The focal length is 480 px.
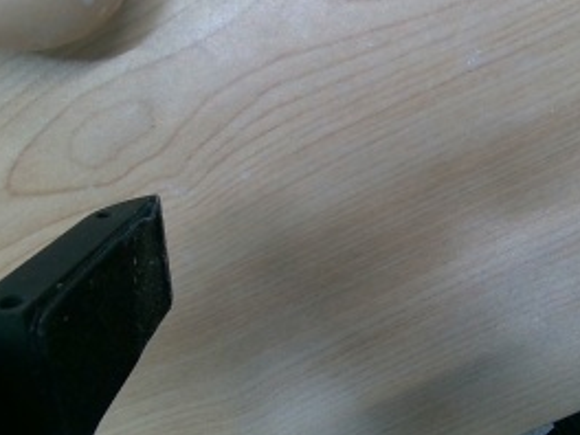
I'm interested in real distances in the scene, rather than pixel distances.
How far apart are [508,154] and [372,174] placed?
0.111 ft

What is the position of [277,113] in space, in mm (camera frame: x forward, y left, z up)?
(118, 3, 26)

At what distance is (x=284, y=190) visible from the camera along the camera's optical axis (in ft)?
0.401

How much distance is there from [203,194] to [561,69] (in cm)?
9.3

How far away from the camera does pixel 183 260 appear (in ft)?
0.430

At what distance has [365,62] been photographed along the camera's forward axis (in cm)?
11.2

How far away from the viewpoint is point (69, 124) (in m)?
0.127

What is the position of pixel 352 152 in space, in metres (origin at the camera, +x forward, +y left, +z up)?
(0.118, -0.016, 0.016)

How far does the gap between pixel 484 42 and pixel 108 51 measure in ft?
0.298

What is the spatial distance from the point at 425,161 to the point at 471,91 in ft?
0.066

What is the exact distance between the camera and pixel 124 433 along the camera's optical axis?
147 millimetres

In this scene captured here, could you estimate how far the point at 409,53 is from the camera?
110 millimetres

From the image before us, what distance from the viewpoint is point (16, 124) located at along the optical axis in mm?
129

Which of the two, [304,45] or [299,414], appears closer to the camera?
[304,45]

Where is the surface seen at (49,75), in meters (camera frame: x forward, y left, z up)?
(0.125, 0.059, 0.035)

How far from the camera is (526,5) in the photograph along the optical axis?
0.103 metres

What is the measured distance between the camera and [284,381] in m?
0.135

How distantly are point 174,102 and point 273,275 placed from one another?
0.166 ft

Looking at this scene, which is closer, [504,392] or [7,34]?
[7,34]

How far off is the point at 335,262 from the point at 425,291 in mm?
25

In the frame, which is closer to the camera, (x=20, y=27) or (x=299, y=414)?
(x=20, y=27)
